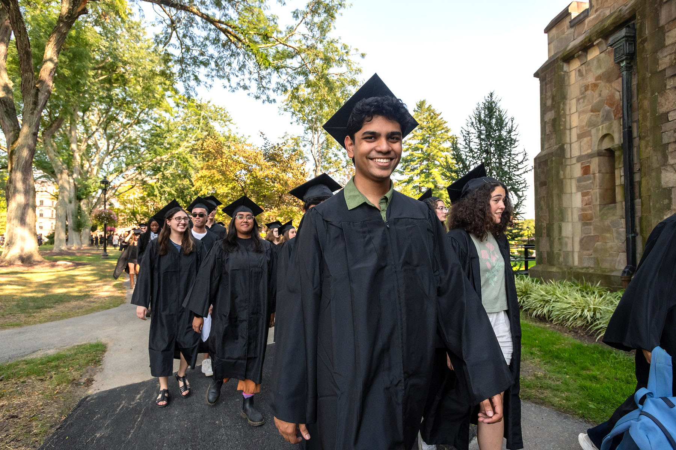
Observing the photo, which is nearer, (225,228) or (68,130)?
(225,228)

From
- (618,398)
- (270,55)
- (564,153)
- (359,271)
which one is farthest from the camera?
(270,55)

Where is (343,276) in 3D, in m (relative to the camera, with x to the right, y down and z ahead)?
(0.03, 0.23, 1.60)

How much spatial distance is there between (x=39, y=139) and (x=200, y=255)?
1098 inches

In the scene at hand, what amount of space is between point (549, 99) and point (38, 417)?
11.5m

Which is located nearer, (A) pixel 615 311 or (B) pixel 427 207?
(B) pixel 427 207

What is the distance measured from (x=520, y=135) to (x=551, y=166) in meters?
15.4

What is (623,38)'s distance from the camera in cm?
698

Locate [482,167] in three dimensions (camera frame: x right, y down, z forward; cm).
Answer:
(124, -49, 308)

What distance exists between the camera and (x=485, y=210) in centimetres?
275

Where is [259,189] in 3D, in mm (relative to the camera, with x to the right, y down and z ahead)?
(-4347, -1950, 19828)

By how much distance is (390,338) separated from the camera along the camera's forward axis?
158cm

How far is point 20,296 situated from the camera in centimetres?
969

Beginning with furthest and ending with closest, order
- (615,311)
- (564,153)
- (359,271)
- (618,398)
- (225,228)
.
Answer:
(564,153)
(225,228)
(618,398)
(615,311)
(359,271)

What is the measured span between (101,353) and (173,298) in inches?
91.1

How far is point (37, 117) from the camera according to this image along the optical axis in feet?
45.3

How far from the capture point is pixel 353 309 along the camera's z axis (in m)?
1.57

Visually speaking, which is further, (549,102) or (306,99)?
(306,99)

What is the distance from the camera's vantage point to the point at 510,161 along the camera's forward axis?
21828 mm

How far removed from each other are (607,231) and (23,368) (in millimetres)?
10659

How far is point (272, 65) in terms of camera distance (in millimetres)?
12180

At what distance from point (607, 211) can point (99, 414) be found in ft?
31.6

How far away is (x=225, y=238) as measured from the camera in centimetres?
415
